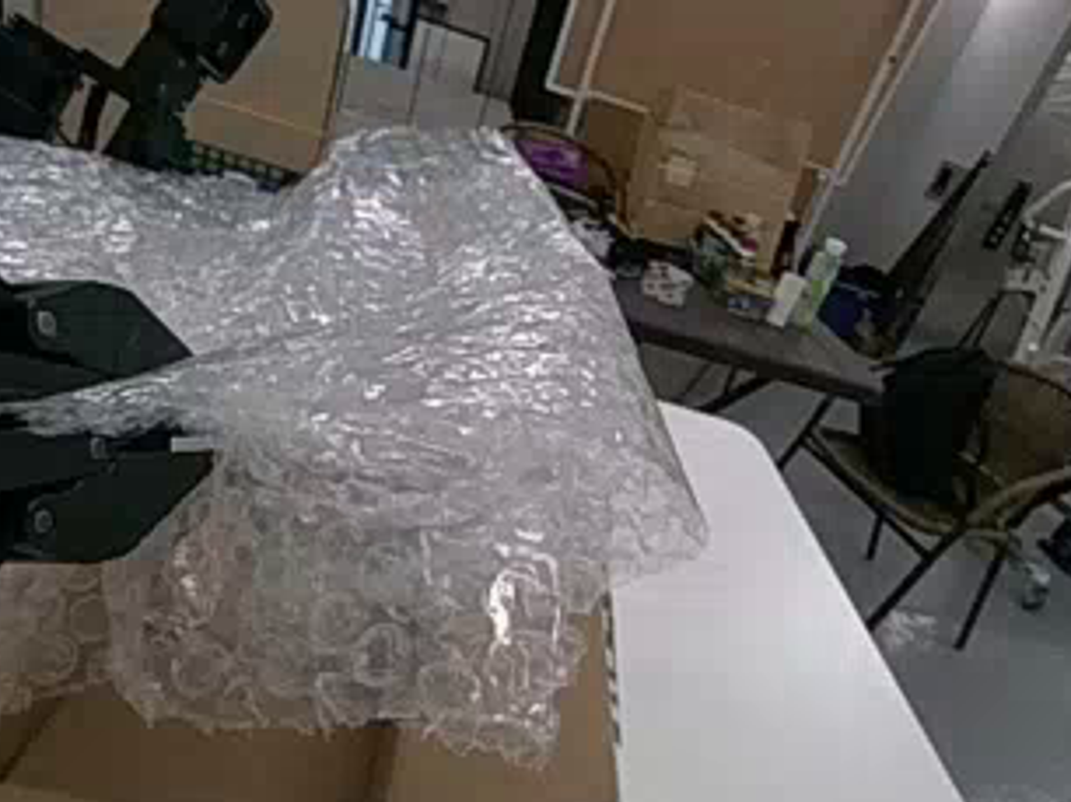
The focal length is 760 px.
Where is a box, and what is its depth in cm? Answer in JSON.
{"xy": [722, 152], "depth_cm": 170.3}
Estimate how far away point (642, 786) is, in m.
0.40
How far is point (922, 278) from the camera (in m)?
4.18
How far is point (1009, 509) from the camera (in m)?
1.70
